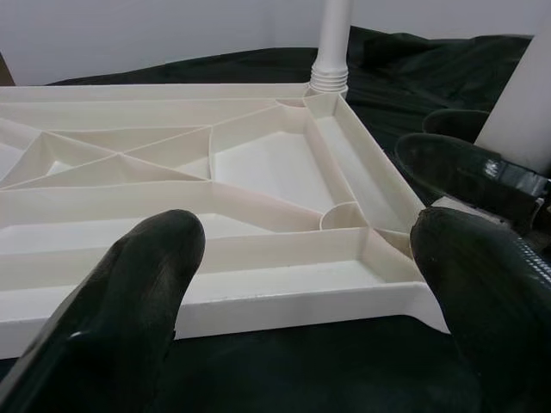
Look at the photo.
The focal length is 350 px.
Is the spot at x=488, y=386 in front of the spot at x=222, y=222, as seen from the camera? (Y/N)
Y
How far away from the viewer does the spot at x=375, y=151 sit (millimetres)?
300 mm
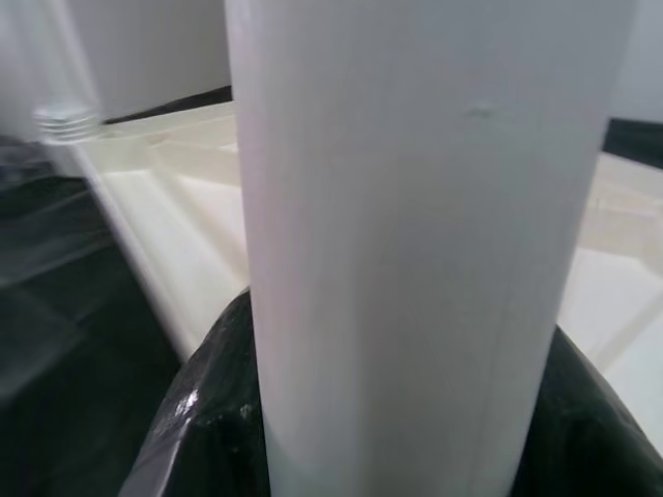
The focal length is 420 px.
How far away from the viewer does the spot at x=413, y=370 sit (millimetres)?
52 mm
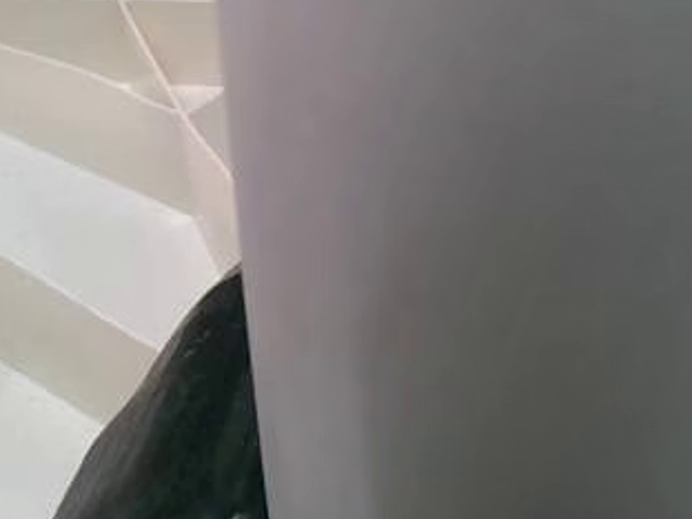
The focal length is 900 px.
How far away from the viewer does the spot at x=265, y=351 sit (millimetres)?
60 mm
